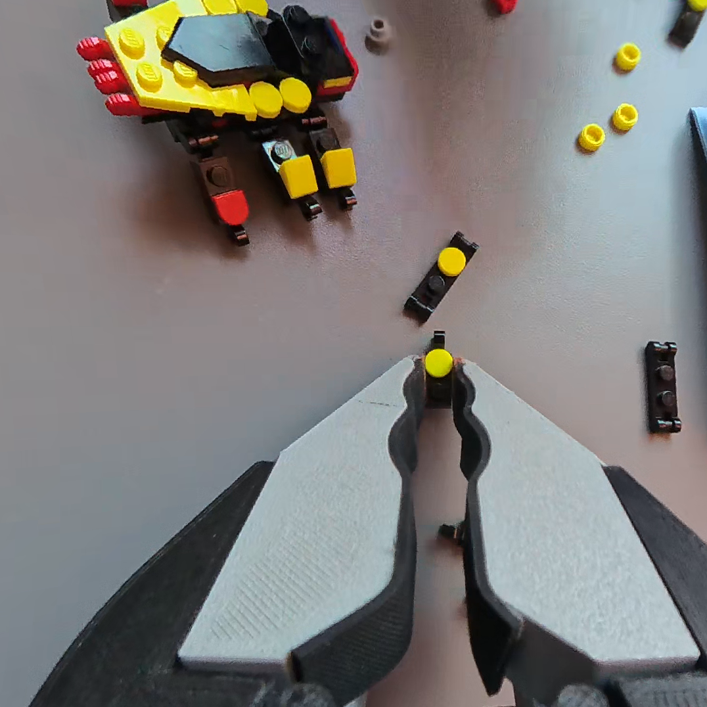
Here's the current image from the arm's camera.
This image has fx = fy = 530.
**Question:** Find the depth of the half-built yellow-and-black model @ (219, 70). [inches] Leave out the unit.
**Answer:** 5.5

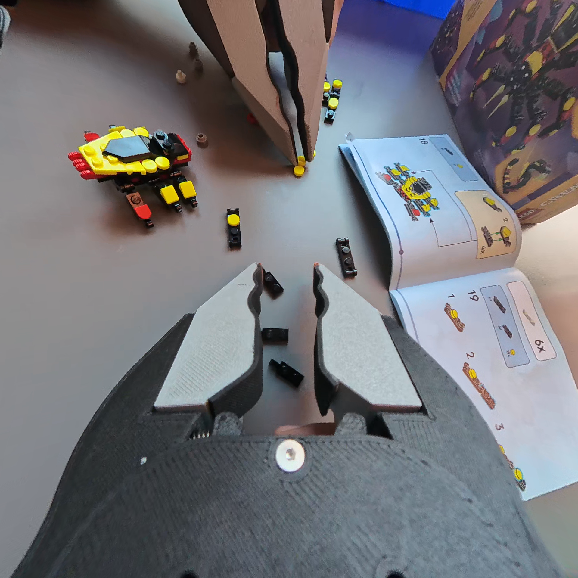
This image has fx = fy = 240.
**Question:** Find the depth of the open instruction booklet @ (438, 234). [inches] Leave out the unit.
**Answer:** 6.4

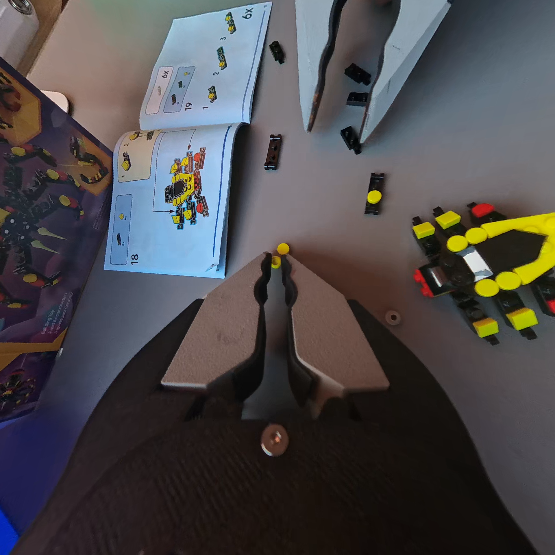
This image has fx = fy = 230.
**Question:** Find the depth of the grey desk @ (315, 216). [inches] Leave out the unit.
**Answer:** 6.2

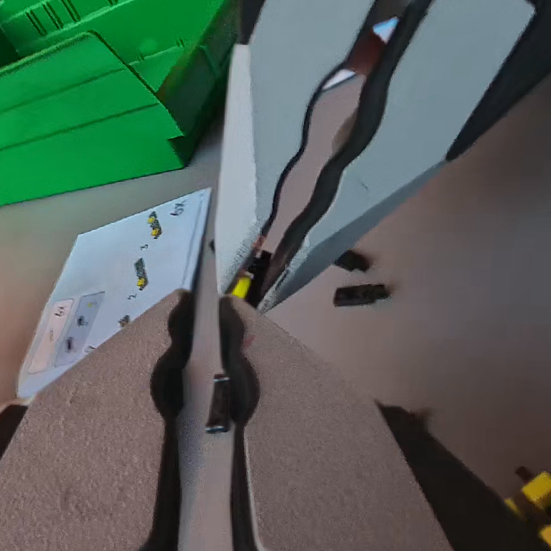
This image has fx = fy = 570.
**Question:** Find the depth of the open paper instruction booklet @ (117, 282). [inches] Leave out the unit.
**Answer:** 13.0

